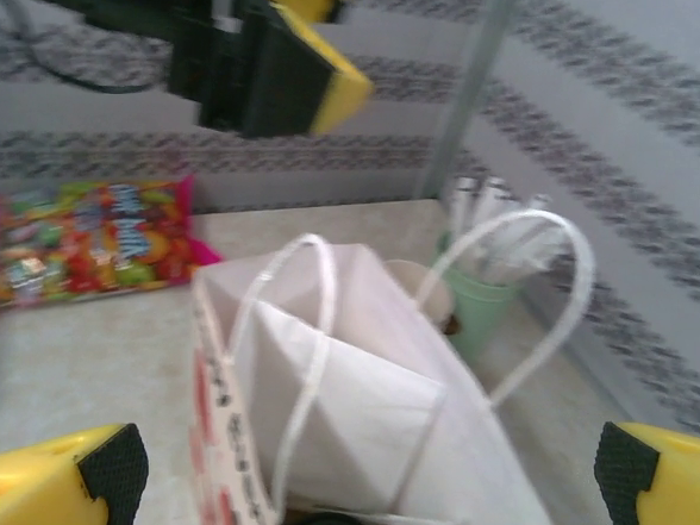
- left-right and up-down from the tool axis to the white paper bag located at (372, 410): Right: 0.1 cm; down: 13.6 cm.
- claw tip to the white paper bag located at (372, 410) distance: 21.0 cm.
